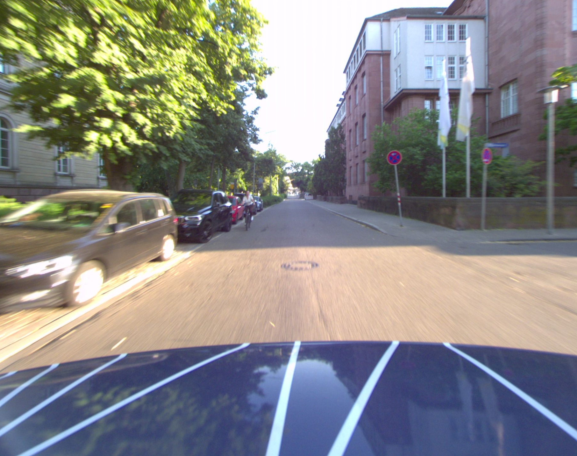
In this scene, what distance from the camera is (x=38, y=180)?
21826 mm

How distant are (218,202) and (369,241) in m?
5.88

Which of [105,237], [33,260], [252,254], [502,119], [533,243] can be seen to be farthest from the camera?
[502,119]

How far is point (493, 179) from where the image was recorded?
46.1 feet

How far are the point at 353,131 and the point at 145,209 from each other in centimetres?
3089

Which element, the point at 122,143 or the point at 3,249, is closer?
the point at 3,249

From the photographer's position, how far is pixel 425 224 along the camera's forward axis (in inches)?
523

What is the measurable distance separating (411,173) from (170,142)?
52.5 feet

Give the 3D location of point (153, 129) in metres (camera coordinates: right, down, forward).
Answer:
(-4.90, -3.62, 10.45)

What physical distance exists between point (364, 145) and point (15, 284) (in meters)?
28.6

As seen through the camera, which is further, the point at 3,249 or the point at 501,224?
the point at 501,224

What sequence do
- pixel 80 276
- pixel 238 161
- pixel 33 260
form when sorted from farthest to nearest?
pixel 238 161
pixel 80 276
pixel 33 260

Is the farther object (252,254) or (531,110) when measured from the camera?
(531,110)

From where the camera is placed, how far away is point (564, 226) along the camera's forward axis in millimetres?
10664

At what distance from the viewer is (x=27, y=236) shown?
179 inches

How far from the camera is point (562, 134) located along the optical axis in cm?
1680

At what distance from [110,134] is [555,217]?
1605 cm

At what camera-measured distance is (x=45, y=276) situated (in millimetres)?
3949

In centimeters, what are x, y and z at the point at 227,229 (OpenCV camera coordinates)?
(-254, 0, 1246)

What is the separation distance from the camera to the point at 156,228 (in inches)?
256

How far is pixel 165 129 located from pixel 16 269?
8.01 meters

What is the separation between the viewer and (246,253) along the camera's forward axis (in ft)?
27.9

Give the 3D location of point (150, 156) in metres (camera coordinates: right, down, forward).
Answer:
(-5.53, -2.91, 11.65)
